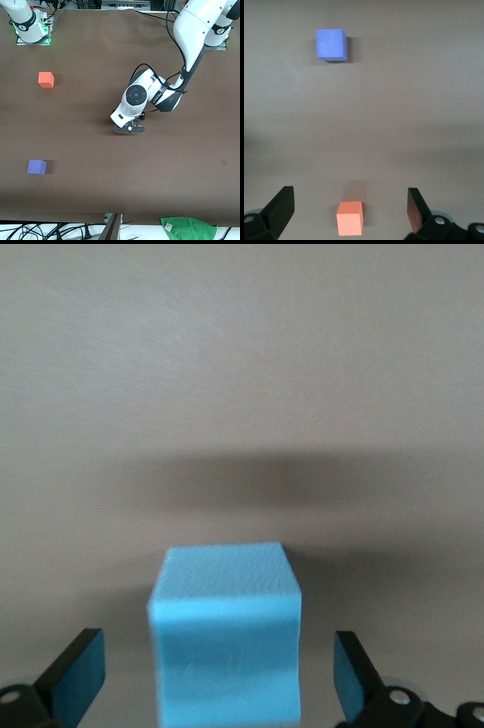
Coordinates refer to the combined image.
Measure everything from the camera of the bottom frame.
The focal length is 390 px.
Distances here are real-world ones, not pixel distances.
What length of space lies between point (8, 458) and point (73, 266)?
3.60 inches

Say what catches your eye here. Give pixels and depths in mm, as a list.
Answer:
- blue block (225, 644): 142 mm

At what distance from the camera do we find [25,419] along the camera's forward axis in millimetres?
182

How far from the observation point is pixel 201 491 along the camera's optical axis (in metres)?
0.196

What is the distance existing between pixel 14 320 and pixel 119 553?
11.7 centimetres

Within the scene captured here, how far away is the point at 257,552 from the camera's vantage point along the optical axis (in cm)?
19.1

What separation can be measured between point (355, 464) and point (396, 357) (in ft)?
0.179

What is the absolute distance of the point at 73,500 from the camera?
0.629 ft

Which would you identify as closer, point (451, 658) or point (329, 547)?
point (329, 547)

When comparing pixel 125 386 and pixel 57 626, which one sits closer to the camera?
pixel 125 386

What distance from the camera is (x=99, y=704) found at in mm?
220

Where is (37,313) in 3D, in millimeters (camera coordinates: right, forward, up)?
(-90, 172, 76)

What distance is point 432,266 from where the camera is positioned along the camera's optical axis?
7.01 inches

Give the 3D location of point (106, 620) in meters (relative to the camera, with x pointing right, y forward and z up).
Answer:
(-0.072, 0.208, -0.072)

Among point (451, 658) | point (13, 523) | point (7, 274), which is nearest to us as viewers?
point (7, 274)

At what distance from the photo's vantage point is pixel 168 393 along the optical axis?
18.4 cm

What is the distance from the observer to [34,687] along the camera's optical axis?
0.113 m

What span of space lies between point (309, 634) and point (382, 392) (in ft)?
0.445
